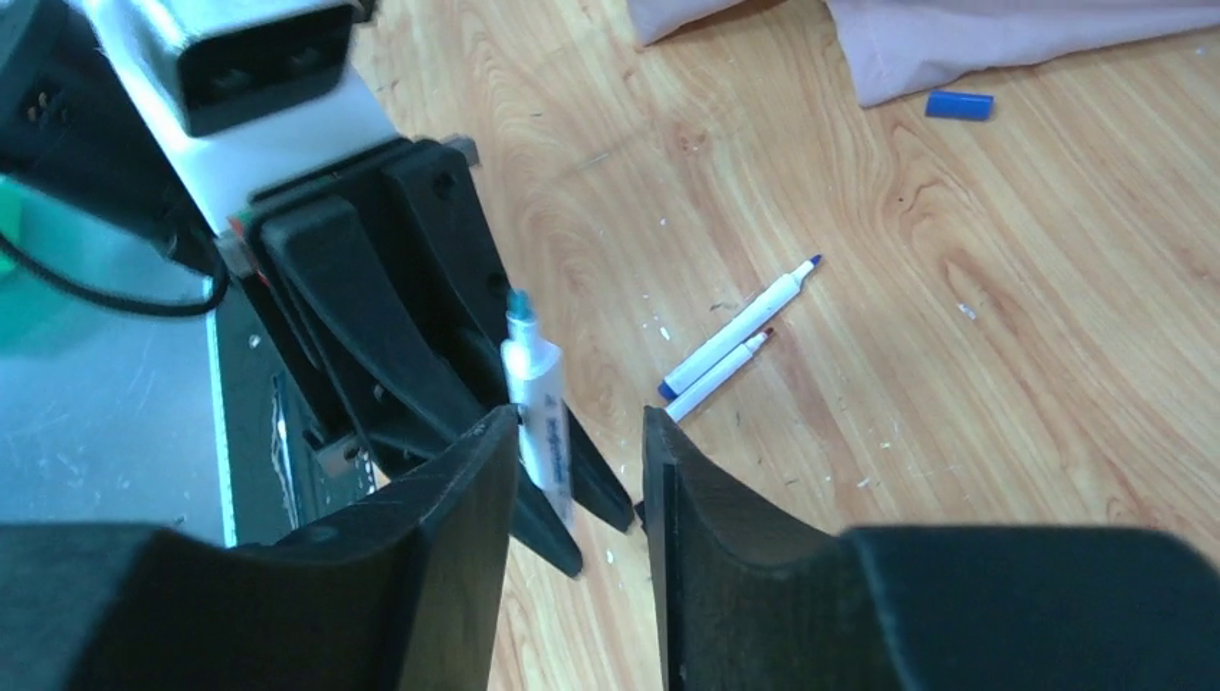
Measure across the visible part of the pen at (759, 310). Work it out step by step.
Physical size ≈ 11.2 cm
Endpoints: (661, 396), (820, 258)
Apparent size = sqrt((820 - 661)^2 + (396 - 258)^2) = 211 px
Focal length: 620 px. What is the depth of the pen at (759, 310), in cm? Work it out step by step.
Distance from the camera = focal length * physical size / apparent size = 620 * 11.2 / 211 = 32.9 cm
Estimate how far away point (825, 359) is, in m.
0.32
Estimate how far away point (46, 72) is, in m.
0.17
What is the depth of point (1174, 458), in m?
0.25
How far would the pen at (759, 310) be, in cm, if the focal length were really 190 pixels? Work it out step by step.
Distance from the camera = focal length * physical size / apparent size = 190 * 11.2 / 211 = 10.1 cm
